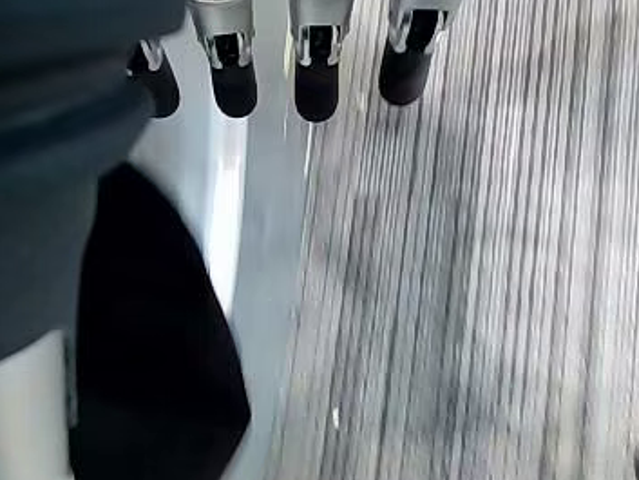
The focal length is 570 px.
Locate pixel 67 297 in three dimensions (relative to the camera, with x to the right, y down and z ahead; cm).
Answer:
(-3.1, 0.7, 6.9)

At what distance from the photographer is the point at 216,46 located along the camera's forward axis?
5.76 inches

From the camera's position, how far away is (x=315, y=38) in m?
0.164

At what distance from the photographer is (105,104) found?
0.203 feet

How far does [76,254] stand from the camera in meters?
0.068

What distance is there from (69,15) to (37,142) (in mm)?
13

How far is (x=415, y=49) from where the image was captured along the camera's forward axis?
0.507 ft

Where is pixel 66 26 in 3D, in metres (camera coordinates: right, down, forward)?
(-0.024, -0.020, 0.051)

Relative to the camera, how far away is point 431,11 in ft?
0.457

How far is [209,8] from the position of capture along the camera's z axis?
0.133 m

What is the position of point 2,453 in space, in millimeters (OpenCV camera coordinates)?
(-39, 26, 69)

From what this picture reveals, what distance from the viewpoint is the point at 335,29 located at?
0.162 metres

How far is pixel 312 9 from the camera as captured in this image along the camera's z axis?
0.501ft
